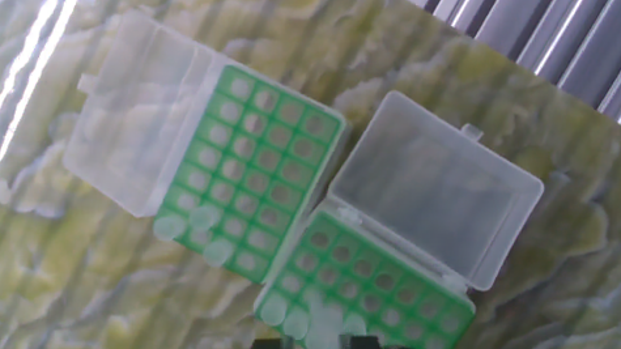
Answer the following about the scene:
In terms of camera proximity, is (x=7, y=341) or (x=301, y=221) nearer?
(x=301, y=221)

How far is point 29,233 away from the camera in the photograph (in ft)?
1.79

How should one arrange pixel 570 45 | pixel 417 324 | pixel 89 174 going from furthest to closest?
pixel 89 174 > pixel 570 45 > pixel 417 324

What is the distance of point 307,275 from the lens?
1.264 feet

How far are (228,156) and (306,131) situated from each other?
54 millimetres

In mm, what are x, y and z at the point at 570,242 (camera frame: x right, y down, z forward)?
(222, 58, 498)

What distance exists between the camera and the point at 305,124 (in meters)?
0.38

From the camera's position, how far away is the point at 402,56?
19.55 inches

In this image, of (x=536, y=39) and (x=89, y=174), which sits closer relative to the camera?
(x=536, y=39)

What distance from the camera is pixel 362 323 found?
386 millimetres

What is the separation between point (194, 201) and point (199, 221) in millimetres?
13

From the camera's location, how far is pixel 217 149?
1.259 ft

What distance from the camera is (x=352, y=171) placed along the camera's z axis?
1.670 ft

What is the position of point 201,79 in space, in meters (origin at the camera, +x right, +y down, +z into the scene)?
(-0.093, -0.082, 0.513)

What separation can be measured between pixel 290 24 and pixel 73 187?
24.2 cm

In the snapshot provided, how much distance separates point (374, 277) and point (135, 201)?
0.819 feet

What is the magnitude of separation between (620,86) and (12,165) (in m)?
0.53

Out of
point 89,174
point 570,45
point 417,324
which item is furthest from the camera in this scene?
point 89,174

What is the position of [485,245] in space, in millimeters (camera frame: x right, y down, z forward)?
(150, 60, 500)

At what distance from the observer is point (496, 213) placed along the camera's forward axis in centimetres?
49.7

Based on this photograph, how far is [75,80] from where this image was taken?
0.53m

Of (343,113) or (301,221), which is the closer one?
(301,221)

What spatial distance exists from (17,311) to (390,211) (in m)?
0.35
